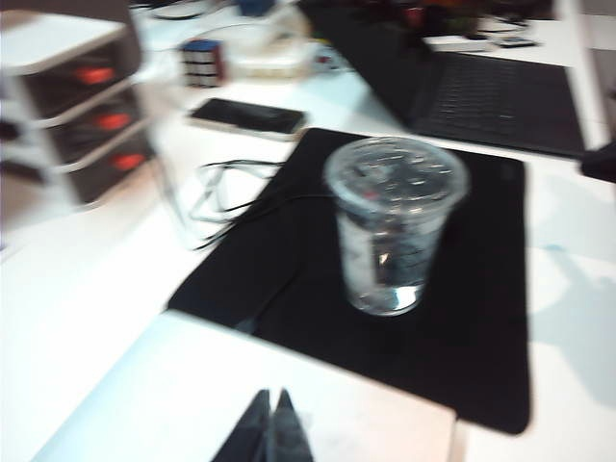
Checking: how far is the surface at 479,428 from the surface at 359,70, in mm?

438 mm

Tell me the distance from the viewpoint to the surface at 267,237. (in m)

0.429 m

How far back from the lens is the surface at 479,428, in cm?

29.0 cm

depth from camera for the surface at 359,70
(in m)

0.564 m

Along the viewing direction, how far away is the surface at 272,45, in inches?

29.7 in

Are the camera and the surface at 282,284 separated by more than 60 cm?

no

